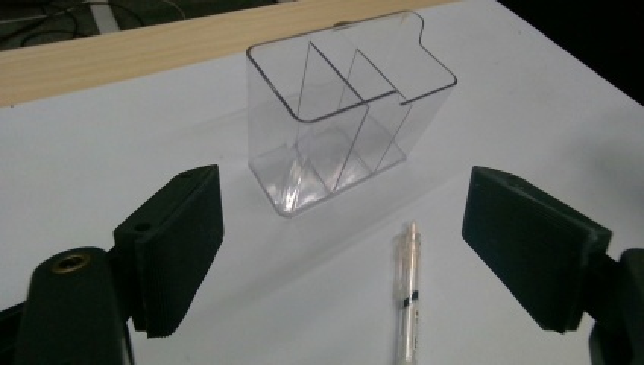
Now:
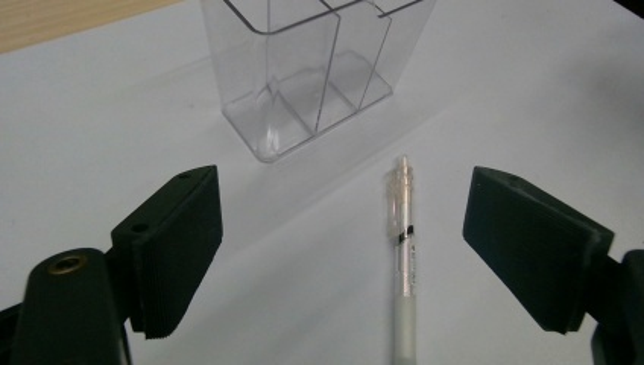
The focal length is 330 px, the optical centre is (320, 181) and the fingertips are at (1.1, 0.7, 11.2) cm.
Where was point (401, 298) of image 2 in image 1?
[403, 362]
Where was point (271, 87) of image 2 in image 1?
[298, 146]
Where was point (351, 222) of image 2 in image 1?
[360, 282]
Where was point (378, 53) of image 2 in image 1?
[398, 129]
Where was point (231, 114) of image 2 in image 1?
[257, 168]
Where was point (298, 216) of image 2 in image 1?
[311, 272]
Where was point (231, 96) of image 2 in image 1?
[259, 150]
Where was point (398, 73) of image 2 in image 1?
[413, 143]
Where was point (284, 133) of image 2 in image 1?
[304, 189]
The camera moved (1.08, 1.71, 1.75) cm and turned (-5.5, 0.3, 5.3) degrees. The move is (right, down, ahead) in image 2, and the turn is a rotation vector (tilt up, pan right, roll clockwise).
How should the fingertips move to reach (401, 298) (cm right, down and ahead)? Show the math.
Same point in image 1: (403, 362)
Lens distortion: small
With the camera's turn undone = (403, 362) rotated by (5.5, -0.3, -5.3) degrees = (412, 315)
Parallax in y = 315 - 298 = 17 px
Pixels from centre = 315 - 181 = 134 px
Depth = (focal length * move down - pixels from centre * move ahead) / parallax = (330 * 1.71 - 134 * 1.75) / 17 = (564.3 - 234.5) / 17 = 329.8 / 17 = 19.4 cm
Right of the camera = (x - centre x) * depth / focal length = (401 - 320) * 19.4 / 330 = 4.8 cm
Down from the camera = (y - centre y) * depth / focal length = (298 - 181) * 19.4 / 330 = 6.9 cm
From the fingertips = (right, down, depth) - fingertips = (4.8, 6.9, 19.4) - (1.1, 0.7, 11.2) = (3.7, 6.2, 8.2) cm
Between the fingers? no
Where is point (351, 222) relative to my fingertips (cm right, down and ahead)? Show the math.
Same point in image 1: (360, 282)
Lens distortion: small
With the camera's turn undone = (360, 282) rotated by (5.5, -0.3, -5.3) degrees = (365, 244)
Parallax in y = 244 - 222 = 22 px
Pixels from centre = 244 - 181 = 63 px
Depth = (focal length * move down - pixels from centre * move ahead) / parallax = (330 * 1.71 - 63 * 1.75) / 22 = (564.3 - 110.25) / 22 = 454.05 / 22 = 20.6 cm
Right of the camera = (x - centre x) * depth / focal length = (351 - 320) * 20.6 / 330 = 1.9 cm
Down from the camera = (y - centre y) * depth / focal length = (222 - 181) * 20.6 / 330 = 2.6 cm
From the fingertips = (right, down, depth) - fingertips = (1.9, 2.6, 20.6) - (1.1, 0.7, 11.2) = (0.8, 1.9, 9.4) cm
Between the fingers? no
